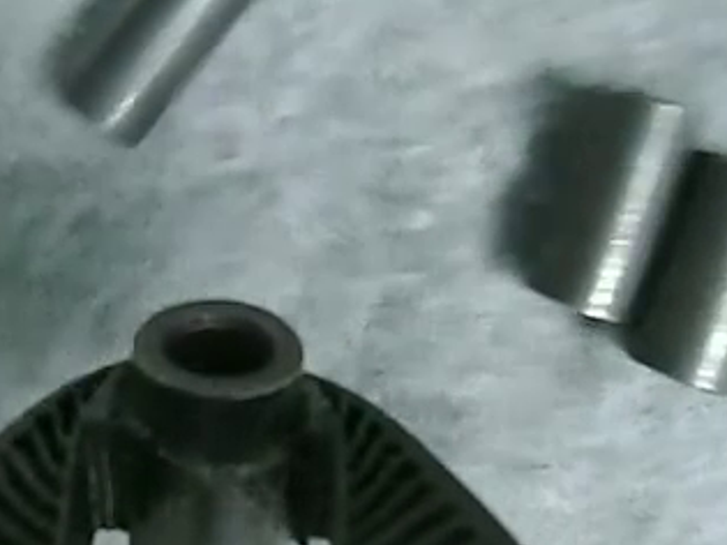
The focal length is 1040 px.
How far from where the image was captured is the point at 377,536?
10.1cm

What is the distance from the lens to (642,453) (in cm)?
17.6

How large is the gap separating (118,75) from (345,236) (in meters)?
0.05

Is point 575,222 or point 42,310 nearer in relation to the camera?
point 575,222

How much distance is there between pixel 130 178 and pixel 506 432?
0.08 m

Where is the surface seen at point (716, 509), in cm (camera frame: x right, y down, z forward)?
(5.6, 3.8, 17.6)

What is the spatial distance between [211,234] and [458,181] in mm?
43

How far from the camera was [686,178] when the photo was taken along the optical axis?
0.533 ft

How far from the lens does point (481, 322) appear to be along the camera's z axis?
0.18 meters

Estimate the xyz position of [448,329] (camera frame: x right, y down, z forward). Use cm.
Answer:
(1.4, 0.9, 17.7)

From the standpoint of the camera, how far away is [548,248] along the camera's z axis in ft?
0.54

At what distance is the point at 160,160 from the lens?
17.8 centimetres

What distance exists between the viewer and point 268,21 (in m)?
0.17

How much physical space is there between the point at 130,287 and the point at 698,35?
10.3 centimetres

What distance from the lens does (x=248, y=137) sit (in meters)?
0.18

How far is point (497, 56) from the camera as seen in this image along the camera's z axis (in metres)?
0.17

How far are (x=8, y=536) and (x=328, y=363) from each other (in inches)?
3.55

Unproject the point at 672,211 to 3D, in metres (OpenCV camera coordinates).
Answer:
(0.047, -0.009, 0.163)

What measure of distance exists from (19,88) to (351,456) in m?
0.10
